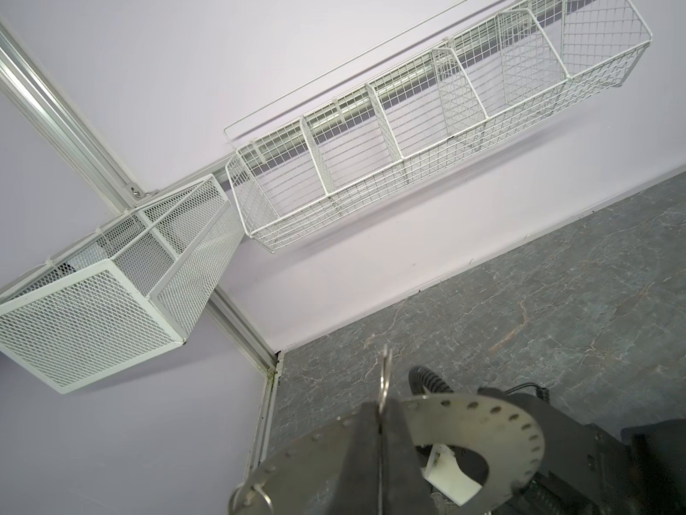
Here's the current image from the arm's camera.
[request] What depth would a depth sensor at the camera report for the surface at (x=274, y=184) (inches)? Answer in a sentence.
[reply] I'd say 20.9 in.
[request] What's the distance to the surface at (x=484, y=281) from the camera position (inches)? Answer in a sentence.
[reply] I'd say 21.8 in.
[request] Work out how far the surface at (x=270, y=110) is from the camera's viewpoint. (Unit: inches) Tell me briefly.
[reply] About 18.4 in.
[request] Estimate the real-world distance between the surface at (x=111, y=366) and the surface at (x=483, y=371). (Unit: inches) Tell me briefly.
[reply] Somewhere around 18.2 in.
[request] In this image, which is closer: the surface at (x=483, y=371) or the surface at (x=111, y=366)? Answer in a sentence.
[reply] It looks like the surface at (x=111, y=366) is nearer.
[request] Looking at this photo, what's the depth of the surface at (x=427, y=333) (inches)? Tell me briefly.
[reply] 20.8 in.
